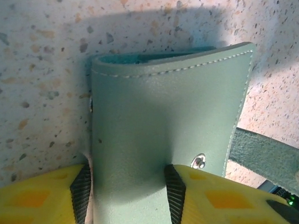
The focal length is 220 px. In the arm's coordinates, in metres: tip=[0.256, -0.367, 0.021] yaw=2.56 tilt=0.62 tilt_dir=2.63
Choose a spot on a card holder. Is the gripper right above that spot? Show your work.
Card holder: at (165, 111)
Where the gripper would land: (128, 175)
Offset right in the image ≈ 0.011 m
Offset up in the image ≈ 0.031 m
Image right, in the arm's axes = (cos(yaw), sin(yaw)) = (cos(2.56), sin(2.56)) = (-0.836, 0.549)
Image up, in the arm's axes = (-sin(yaw), cos(yaw)) = (-0.549, -0.836)
Move = offset right * image right + offset up * image up = 0.011 * (-0.836, 0.549) + 0.031 * (-0.549, -0.836) = (-0.026, -0.020) m
Target = tip + move = (0.256, -0.367) + (-0.026, -0.020) = (0.230, -0.387) m
Length of the move = sqrt((-0.026)^2 + (-0.020)^2) = 0.033 m
Lined up (within 0.02 m)? 0.033 >= 0.02, so no
